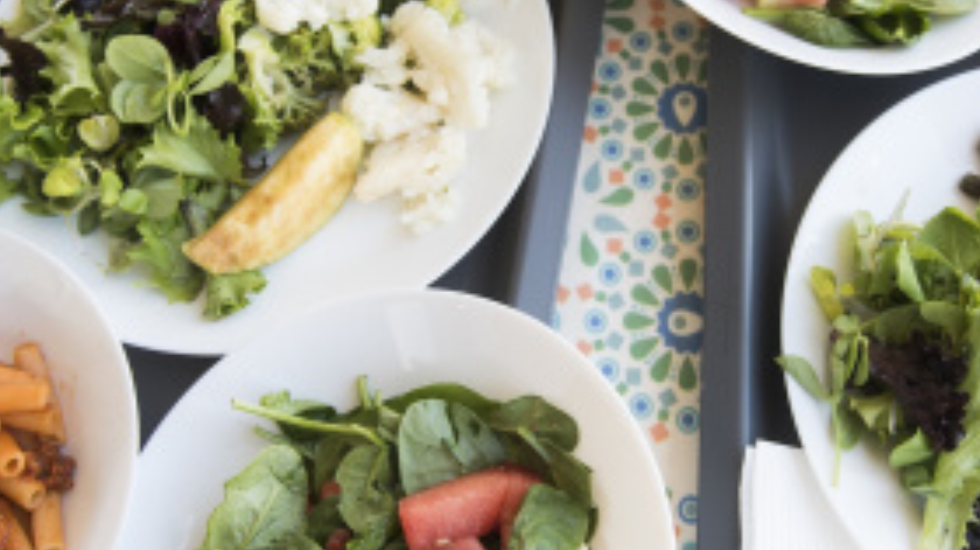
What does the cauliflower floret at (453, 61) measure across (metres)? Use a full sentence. The real width of the cauliflower floret at (453, 61) is roughly 0.041 m.
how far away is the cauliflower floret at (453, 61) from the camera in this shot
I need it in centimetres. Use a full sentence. In this image, the depth of the cauliflower floret at (453, 61) is roughly 61.3 cm.
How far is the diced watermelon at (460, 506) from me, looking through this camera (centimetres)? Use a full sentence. From the viewpoint of this photo, the diced watermelon at (460, 506) is 49.9 cm away.
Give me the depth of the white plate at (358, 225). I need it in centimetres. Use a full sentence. Along the camera's viewing axis, the white plate at (358, 225) is 60.9 cm out.
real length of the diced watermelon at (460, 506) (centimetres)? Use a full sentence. The longest visible dimension of the diced watermelon at (460, 506) is 5.5 cm.
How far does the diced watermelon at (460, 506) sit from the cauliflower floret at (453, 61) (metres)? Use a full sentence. The straight-line distance between the cauliflower floret at (453, 61) and the diced watermelon at (460, 506) is 0.220 m.
